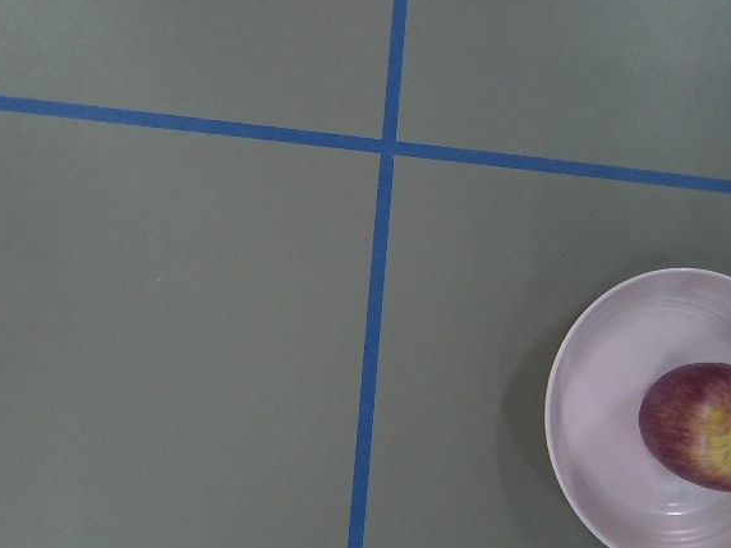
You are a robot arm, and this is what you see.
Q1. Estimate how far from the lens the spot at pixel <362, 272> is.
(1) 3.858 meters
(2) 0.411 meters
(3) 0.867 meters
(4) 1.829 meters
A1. 2

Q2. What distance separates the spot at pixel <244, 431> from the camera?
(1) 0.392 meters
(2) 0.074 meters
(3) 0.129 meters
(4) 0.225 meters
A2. 1

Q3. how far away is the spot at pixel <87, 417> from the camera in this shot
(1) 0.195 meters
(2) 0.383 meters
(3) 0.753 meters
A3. 2

